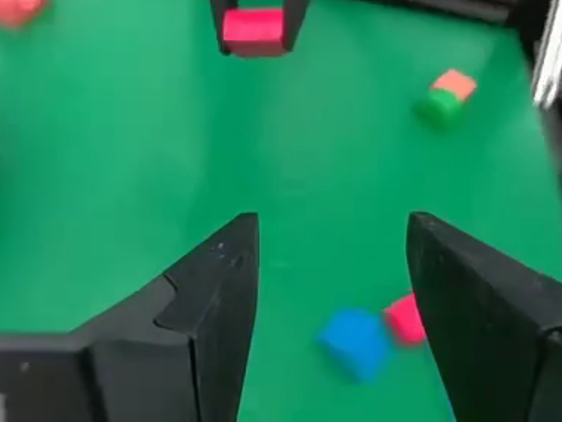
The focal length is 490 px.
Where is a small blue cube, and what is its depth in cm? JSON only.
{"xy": [357, 342], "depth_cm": 28.9}
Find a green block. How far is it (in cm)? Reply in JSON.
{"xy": [439, 108], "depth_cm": 43.3}
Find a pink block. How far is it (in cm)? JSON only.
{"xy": [403, 316], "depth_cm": 30.5}
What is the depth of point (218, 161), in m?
0.387
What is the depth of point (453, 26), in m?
0.567
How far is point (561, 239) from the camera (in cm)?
38.6
